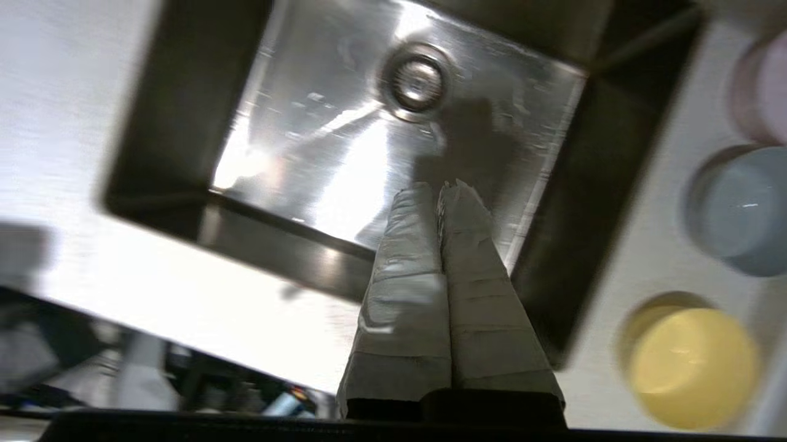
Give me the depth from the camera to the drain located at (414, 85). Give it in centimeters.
approx. 60.4 cm
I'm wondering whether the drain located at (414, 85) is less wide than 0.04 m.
no
